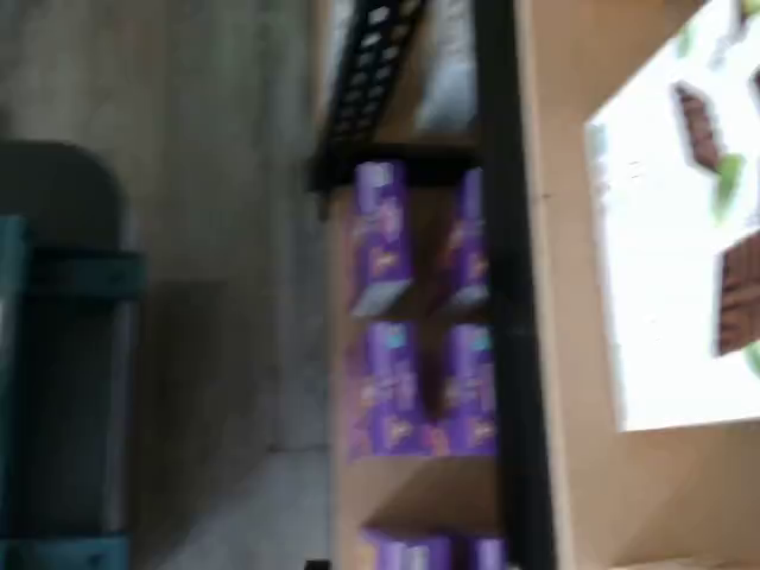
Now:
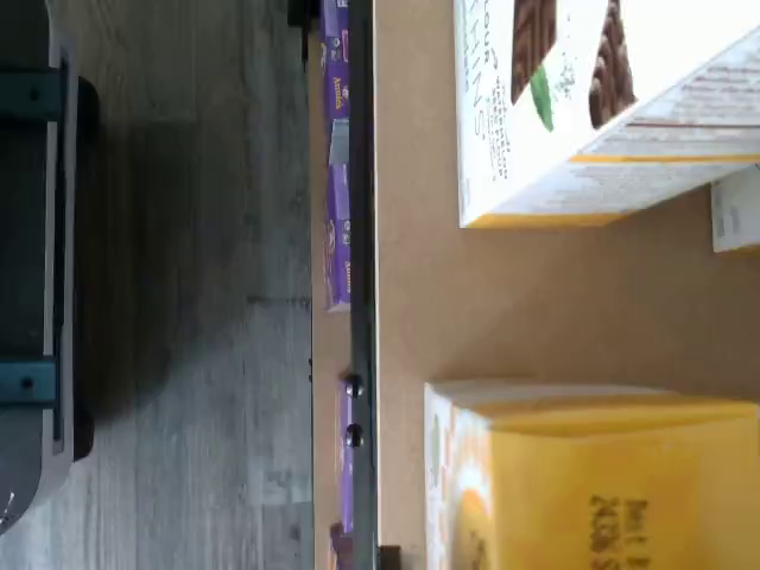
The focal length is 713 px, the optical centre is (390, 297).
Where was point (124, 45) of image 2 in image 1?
[152, 211]
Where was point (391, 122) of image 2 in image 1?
[559, 345]
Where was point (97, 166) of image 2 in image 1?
hidden
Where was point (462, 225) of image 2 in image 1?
[622, 430]
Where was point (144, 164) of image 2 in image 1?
[168, 321]
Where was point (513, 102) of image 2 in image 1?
[717, 356]
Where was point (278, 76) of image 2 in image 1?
[295, 237]
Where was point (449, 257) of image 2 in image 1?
[616, 456]
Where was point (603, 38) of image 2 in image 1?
out of view
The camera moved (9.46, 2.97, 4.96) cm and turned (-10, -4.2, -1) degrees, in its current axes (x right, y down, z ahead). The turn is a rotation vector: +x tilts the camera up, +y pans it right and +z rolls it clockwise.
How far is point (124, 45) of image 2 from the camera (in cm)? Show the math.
In image 1: (152, 211)
Lens distortion: small
Without the rotation = (152, 211) rotated by (10, 4.2, 1) degrees = (204, 80)
Shift in x = 204 − 124 = 80 px
Pixels from centre = 204 − 390 = -186 px
Depth = (focal length × move right − pixels from centre × move ahead) ÷ shift = (713 × 9.46 − (-186) × 4.96) ÷ 80 = (6744.98 − (-922.56)) ÷ 80 = 7667.54 ÷ 80 = 95.8 cm
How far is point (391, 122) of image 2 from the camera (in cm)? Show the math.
In image 1: (559, 345)
Lens distortion: small
Without the rotation = (559, 345) rotated by (10, 4.2, 1) degrees = (616, 223)
Shift in x = 616 − 391 = 225 px
Pixels from centre = 616 − 390 = 226 px
Depth = (focal length × move right − pixels from centre × move ahead) ÷ shift = (713 × 9.46 − 226 × 4.96) ÷ 225 = (6744.98 − 1120.96) ÷ 225 = 5624.02 ÷ 225 = 25.0 cm
